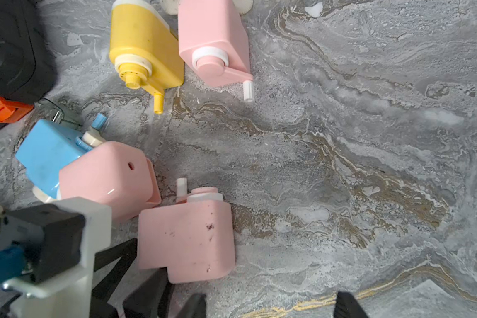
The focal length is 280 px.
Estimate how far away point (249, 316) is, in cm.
26.9
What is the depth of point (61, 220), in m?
0.171
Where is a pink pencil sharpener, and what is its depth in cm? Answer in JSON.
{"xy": [186, 238], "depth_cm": 26.1}
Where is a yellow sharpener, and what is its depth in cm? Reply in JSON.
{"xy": [145, 48], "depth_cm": 28.8}
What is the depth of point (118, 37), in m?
0.285
